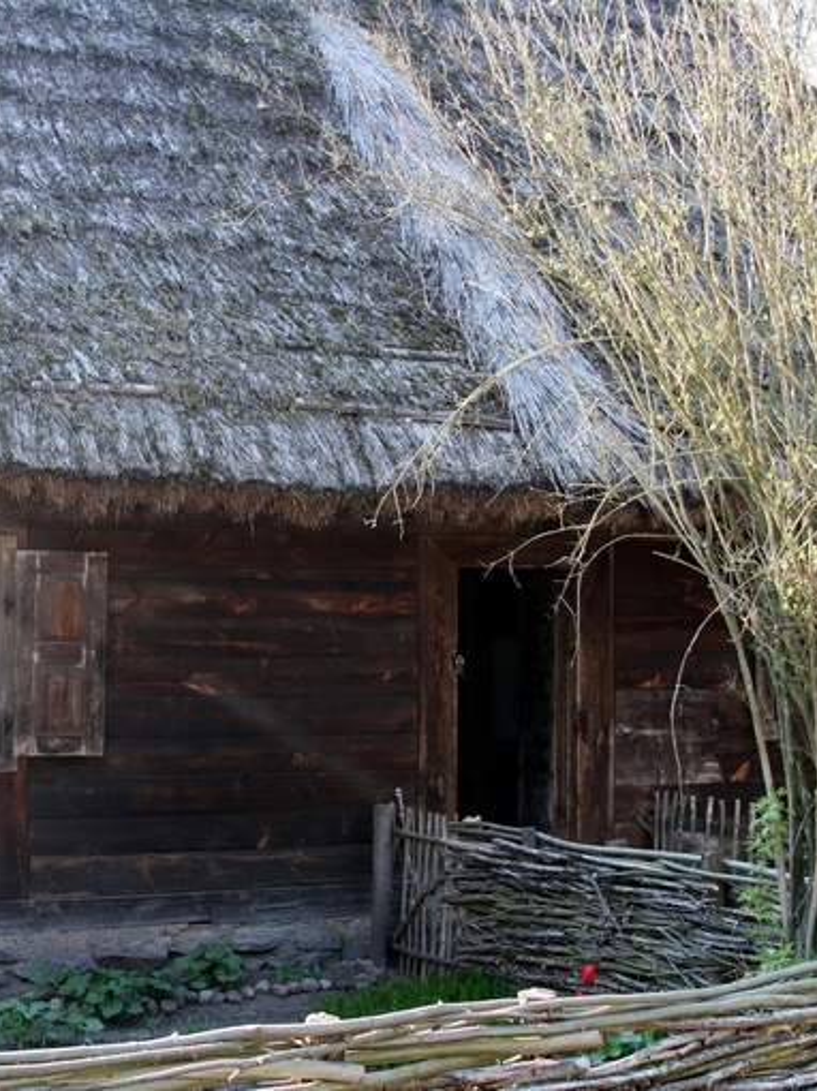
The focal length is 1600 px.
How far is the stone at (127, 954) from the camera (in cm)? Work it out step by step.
Opposite edges: (94, 961), (168, 948)
Actual size ≈ 32.5 cm
Size in the image = sqrt((168 - 94)^2 + (961 - 948)^2) = 75 px
Distance = focal length * actual size / size in the image = 1600 * 32.5 / 75 = 693.3 cm
